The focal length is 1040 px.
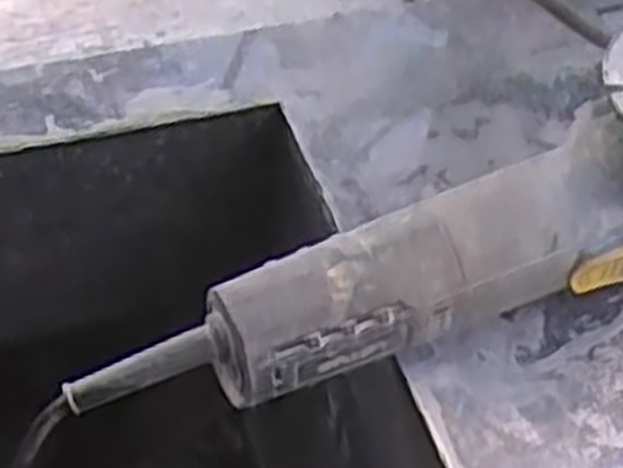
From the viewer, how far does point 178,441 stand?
39.70 inches

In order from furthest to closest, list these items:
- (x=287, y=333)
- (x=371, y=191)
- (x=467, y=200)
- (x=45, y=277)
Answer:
(x=45, y=277)
(x=371, y=191)
(x=467, y=200)
(x=287, y=333)

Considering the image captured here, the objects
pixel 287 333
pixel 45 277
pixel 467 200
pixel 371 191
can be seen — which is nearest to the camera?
pixel 287 333

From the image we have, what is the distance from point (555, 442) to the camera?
0.438 meters

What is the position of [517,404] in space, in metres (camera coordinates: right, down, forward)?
(0.086, 0.071, 0.449)

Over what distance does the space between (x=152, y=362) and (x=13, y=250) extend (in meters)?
0.201

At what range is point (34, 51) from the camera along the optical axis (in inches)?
23.37

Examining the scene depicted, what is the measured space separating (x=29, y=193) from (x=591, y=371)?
295 mm

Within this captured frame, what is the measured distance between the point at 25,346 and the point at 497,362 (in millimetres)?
310

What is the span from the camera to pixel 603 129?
1.480 feet

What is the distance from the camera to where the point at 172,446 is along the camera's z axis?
1015mm

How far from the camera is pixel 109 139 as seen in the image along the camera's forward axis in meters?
0.540

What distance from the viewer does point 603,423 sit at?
1.463 feet

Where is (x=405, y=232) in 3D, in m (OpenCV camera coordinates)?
(0.038, -0.001, 0.427)

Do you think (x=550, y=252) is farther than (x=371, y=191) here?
No

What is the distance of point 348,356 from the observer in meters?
0.424

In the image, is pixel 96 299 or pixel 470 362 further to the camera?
pixel 96 299

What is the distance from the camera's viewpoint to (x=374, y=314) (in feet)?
1.357

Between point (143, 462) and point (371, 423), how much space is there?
21.45 inches

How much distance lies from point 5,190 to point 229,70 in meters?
0.138

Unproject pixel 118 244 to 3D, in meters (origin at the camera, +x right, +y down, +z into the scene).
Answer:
(-0.110, 0.006, 0.589)

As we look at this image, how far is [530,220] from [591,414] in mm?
85
